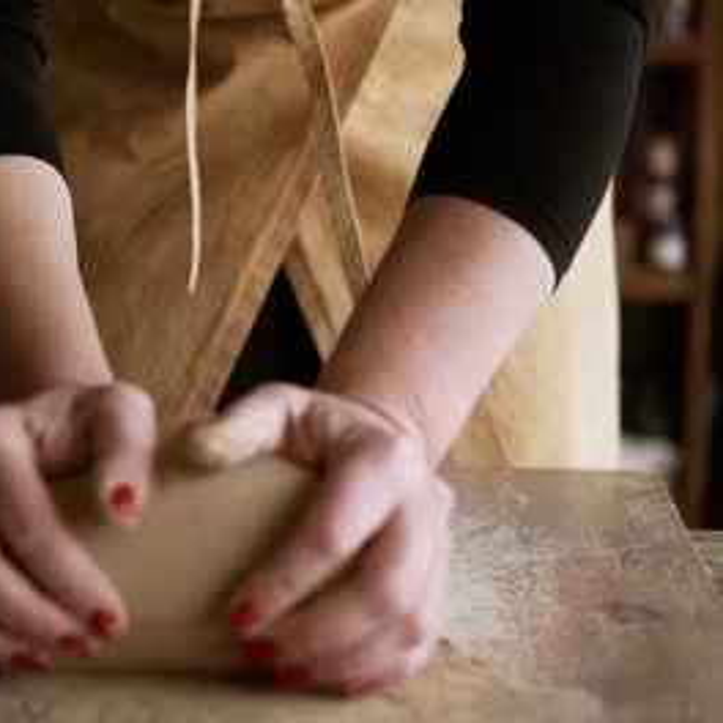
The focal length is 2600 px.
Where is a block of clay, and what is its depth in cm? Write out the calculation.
Location: (187, 560)
Edges: (99, 666), (272, 458)
Span in pixels = sqrt((272 - 99)**2 + (666 - 458)**2) = 271 px
Real span ~ 10.5 cm
Distance from the camera = focal length * real span / span in pixels = 2600 * 10.5 / 271 = 100.7 cm
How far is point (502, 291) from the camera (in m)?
1.117
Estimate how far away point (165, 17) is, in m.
1.411
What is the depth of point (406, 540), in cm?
97.1
